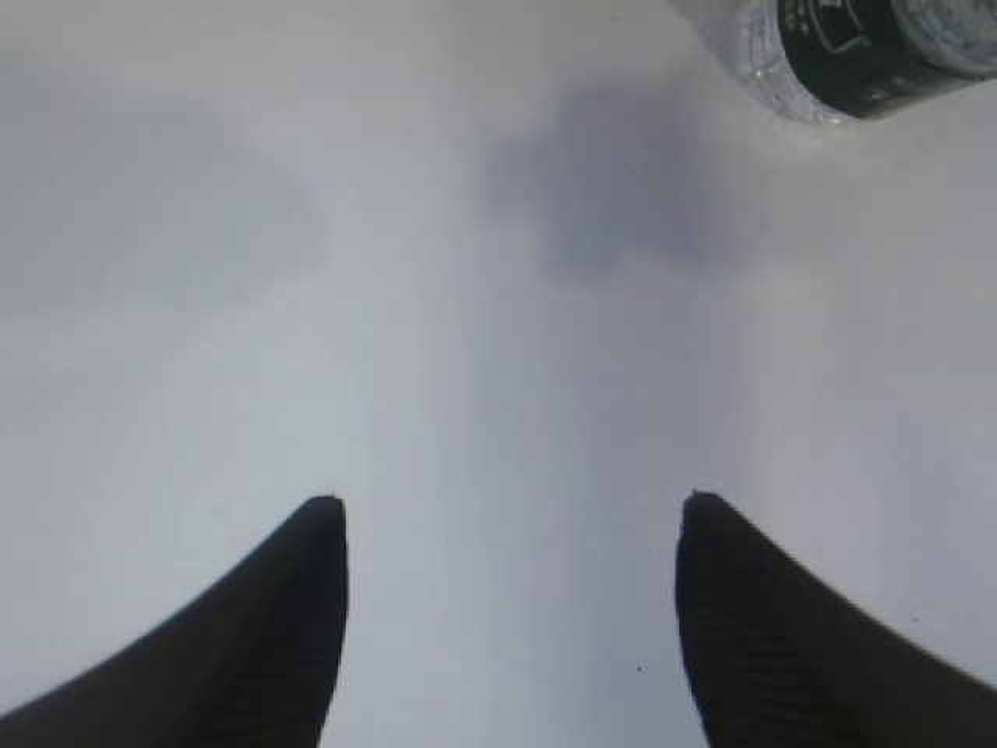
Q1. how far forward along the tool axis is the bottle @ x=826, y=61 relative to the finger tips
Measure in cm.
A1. 13.8

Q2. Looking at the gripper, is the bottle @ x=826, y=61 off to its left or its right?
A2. right

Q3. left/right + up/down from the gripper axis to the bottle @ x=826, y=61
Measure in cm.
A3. right 9.1 / up 7.0

